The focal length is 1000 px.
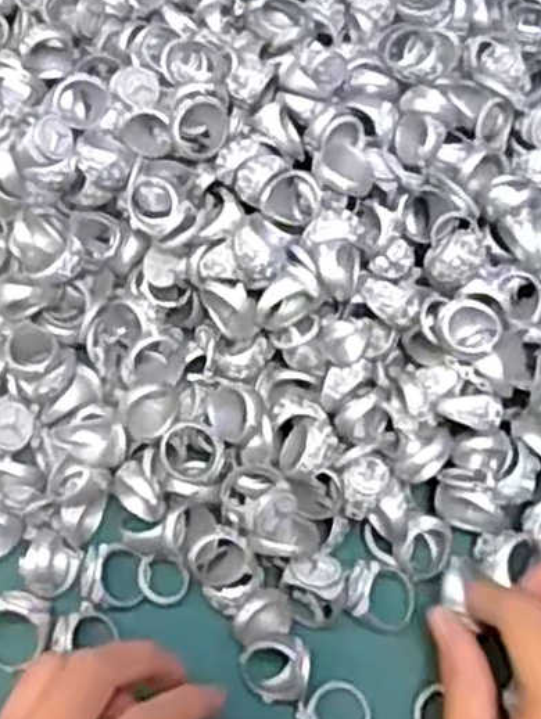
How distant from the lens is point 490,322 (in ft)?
1.314

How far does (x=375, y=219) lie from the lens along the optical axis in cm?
40.5

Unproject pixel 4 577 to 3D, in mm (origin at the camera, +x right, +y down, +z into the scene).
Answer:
(-108, 87, 418)

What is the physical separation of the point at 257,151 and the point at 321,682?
0.206 metres

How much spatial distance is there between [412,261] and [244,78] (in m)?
0.105

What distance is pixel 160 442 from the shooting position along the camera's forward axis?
0.412 m

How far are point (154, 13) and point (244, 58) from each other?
0.203 feet

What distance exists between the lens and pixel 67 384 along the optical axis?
0.422 m

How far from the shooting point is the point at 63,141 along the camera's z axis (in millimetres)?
400

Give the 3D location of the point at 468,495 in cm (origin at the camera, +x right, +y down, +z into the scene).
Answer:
(7.6, 5.0, 40.6)

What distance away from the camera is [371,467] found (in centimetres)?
40.0

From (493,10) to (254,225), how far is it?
0.164 m

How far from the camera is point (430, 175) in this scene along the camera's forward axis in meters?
0.414

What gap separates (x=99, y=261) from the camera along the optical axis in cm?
43.2

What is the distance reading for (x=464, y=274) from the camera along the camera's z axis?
0.396 metres

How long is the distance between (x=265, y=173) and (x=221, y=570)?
0.159 m

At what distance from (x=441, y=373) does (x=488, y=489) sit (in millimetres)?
49

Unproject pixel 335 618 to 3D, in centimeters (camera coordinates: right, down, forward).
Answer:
(2.4, 9.8, 41.0)
